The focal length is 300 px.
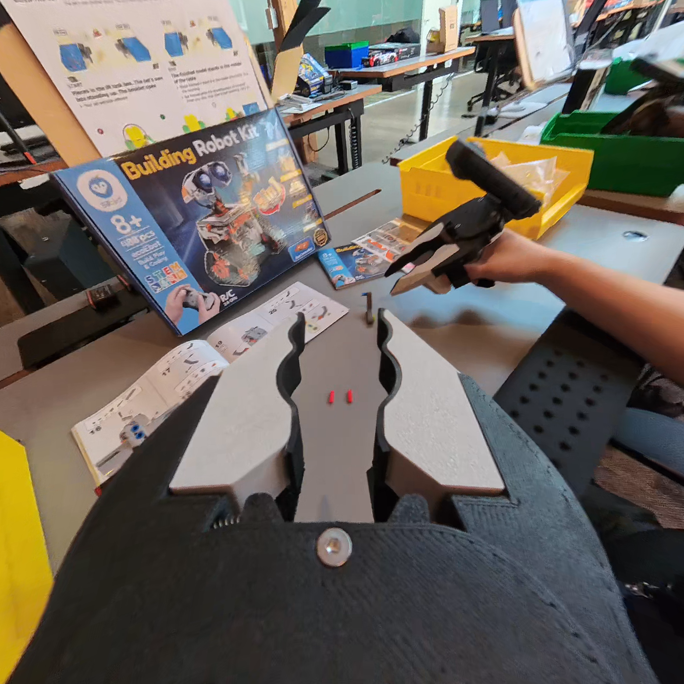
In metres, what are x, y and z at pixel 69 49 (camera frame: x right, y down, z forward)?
(-0.335, -0.360, 0.363)

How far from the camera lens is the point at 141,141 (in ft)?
1.399

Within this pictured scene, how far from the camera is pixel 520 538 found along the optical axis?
55mm

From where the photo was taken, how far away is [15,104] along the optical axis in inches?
42.94

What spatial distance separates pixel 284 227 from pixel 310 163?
320.8 centimetres

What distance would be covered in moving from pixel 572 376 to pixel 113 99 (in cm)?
67.3

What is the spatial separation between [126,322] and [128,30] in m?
0.410

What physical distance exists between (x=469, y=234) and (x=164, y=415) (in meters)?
0.415

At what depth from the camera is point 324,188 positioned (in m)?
0.813

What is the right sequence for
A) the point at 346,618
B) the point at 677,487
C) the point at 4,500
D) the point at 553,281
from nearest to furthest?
the point at 346,618, the point at 4,500, the point at 553,281, the point at 677,487

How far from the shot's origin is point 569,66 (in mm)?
1090

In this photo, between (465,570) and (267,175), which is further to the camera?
(267,175)

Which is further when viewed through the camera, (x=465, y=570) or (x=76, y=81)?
(x=76, y=81)

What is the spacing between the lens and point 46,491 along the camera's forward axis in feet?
1.031

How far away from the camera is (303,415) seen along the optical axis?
0.347 metres

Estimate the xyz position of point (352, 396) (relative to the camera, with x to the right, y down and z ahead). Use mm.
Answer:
(13, 65, 358)

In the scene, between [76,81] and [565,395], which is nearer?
[565,395]

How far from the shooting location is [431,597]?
0.045 metres

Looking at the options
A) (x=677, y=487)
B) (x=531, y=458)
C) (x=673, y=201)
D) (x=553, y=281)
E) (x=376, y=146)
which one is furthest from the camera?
(x=376, y=146)

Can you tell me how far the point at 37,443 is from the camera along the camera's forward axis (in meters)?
0.356

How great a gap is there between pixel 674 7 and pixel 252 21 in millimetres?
3883

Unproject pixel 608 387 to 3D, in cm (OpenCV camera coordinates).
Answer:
(28.0, 4.7, 31.0)

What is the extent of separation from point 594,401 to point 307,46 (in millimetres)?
5470
